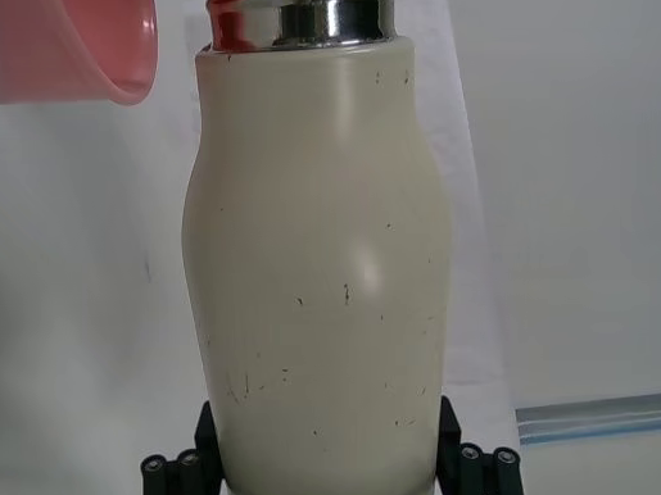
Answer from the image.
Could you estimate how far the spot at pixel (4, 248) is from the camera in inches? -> 7.5 inches
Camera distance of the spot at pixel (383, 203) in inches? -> 4.3 inches
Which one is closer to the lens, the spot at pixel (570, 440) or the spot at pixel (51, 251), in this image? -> the spot at pixel (51, 251)
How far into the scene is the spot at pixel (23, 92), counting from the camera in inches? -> 4.0 inches
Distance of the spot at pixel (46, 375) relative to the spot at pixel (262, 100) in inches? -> 6.8 inches
